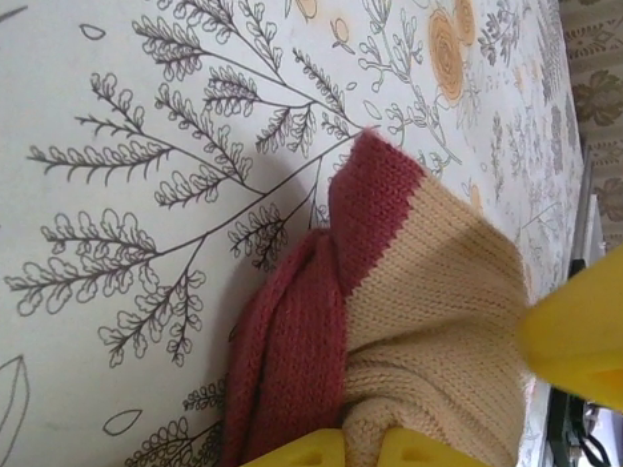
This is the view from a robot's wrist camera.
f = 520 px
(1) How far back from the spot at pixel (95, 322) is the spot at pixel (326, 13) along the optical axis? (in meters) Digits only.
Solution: 0.07
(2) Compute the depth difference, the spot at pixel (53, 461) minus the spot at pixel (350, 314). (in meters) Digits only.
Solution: -0.02
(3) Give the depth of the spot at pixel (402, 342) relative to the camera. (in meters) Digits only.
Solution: 0.10
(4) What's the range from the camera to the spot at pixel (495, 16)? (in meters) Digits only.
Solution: 0.30
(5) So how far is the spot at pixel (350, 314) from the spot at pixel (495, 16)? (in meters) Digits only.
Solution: 0.27
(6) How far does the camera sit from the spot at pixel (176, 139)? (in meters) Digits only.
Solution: 0.10
